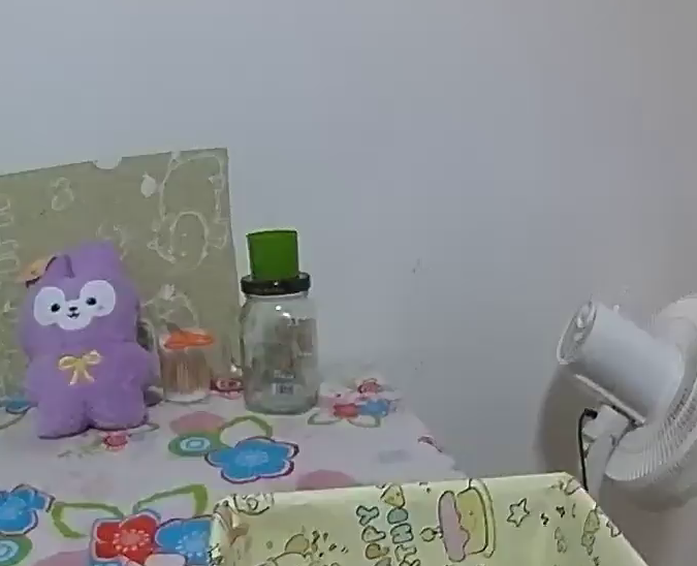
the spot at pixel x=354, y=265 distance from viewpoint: 811 mm
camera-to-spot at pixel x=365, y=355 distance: 833 mm
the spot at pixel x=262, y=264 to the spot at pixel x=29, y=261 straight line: 295 mm
